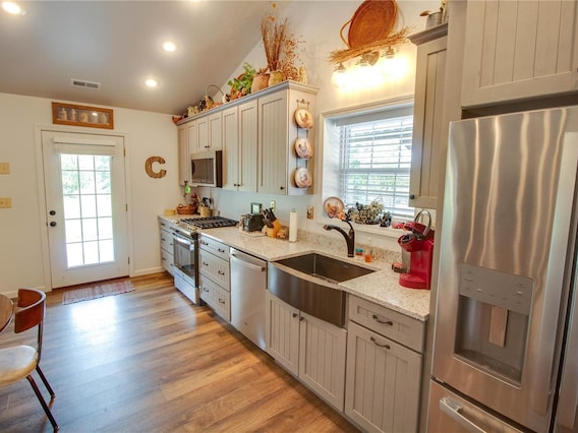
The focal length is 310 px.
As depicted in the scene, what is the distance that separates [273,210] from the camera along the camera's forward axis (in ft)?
11.4

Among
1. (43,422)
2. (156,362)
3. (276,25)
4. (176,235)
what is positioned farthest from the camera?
(176,235)

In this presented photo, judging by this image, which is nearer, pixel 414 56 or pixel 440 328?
pixel 440 328

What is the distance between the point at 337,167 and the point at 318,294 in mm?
1336

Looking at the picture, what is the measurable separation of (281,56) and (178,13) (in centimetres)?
106

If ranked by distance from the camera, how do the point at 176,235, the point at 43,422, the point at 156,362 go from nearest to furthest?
the point at 43,422 → the point at 156,362 → the point at 176,235

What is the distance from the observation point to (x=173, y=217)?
15.2ft

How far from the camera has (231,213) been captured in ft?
14.1

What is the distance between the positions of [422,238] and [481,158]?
2.39ft

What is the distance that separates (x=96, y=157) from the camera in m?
4.22

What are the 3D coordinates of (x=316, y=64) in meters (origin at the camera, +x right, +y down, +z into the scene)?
(0.25, -1.39, 2.88)

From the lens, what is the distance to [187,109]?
15.2ft

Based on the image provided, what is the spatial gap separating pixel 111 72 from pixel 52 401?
3.34 meters

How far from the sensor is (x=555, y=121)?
1019 millimetres

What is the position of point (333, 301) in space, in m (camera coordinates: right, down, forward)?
(0.27, 0.52, 1.92)

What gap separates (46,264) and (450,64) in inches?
190

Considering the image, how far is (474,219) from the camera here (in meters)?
1.20

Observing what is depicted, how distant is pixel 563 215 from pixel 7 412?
10.4ft

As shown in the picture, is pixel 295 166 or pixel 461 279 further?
pixel 295 166

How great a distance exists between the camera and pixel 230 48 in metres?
3.61

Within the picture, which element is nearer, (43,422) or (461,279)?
(461,279)

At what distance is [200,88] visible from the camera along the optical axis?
4254mm

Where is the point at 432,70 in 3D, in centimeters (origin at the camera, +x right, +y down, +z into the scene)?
(76, -77, 167)
